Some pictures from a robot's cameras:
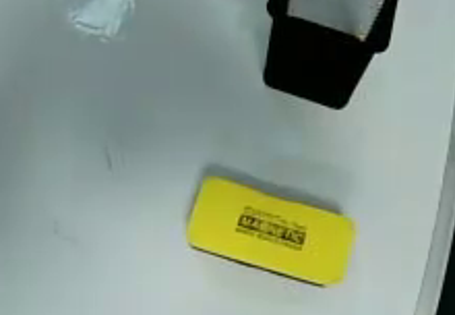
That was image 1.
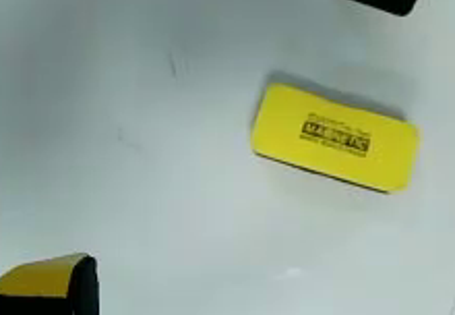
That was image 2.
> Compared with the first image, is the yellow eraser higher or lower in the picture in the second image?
higher
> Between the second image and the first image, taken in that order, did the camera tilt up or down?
up
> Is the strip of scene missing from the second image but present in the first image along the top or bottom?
top
